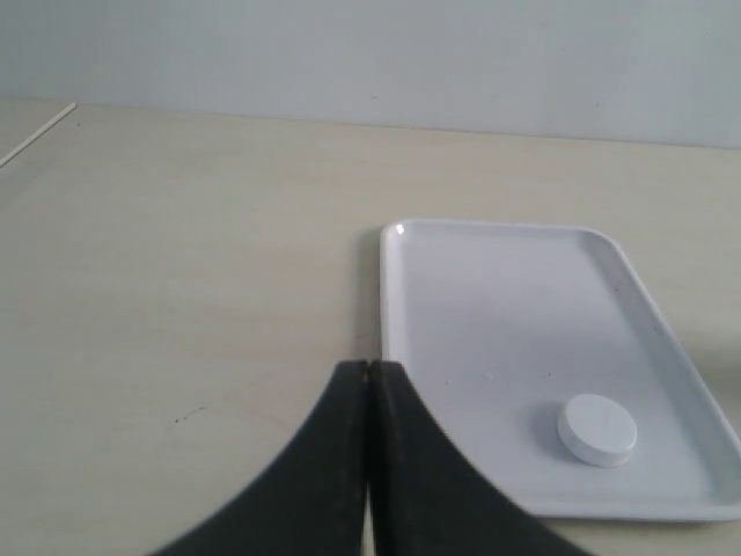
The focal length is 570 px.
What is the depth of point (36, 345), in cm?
37.0
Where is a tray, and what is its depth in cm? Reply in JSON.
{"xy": [511, 314], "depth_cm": 41.3}
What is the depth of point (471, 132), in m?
0.696
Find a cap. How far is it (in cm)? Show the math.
Location: (596, 429)
Opposite edges: (584, 461), (611, 399)
Apparent size = sqrt((611 - 584)^2 + (461 - 399)^2) = 68 px
True size ≈ 4.0 cm
Distance = focal length * true size / apparent size = 570 * 4.0 / 68 = 33.5 cm
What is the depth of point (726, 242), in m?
0.509
